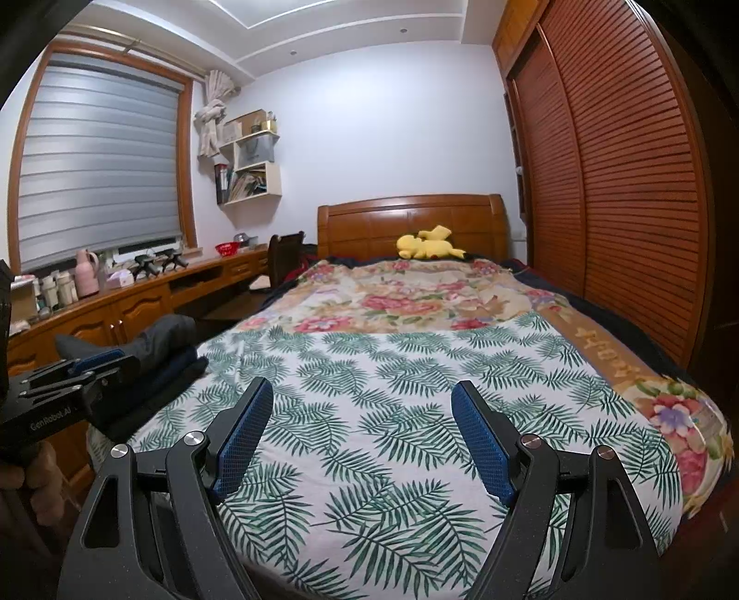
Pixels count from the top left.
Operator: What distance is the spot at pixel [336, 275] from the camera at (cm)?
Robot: It's roughly 182.2 cm from the lens.
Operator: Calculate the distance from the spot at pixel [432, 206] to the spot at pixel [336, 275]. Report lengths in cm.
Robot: roughly 88.9 cm
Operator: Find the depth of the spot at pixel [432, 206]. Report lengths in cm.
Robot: Roughly 197.6 cm.
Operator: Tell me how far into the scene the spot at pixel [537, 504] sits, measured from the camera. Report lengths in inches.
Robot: It's about 2.0 in away.
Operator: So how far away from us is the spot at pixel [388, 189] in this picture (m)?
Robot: Maybe 2.083 m.
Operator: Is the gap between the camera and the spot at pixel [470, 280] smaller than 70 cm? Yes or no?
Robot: No
